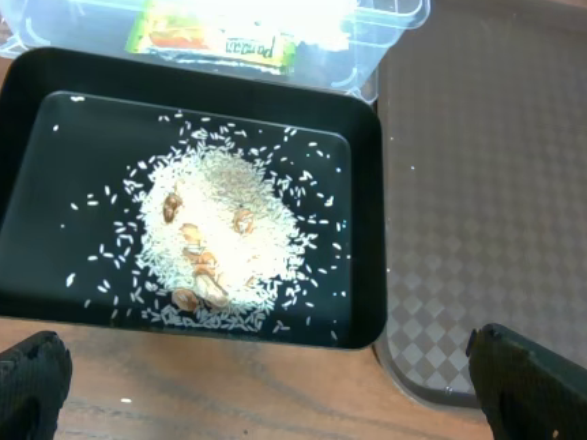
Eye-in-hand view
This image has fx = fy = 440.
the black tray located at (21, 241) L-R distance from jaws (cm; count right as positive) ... -16.4
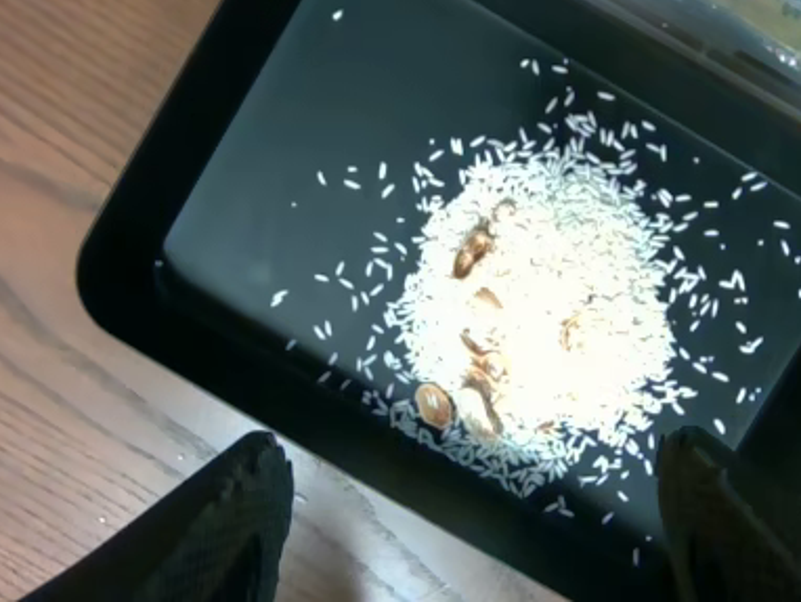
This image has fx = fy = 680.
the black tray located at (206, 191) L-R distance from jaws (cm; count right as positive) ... -10.6
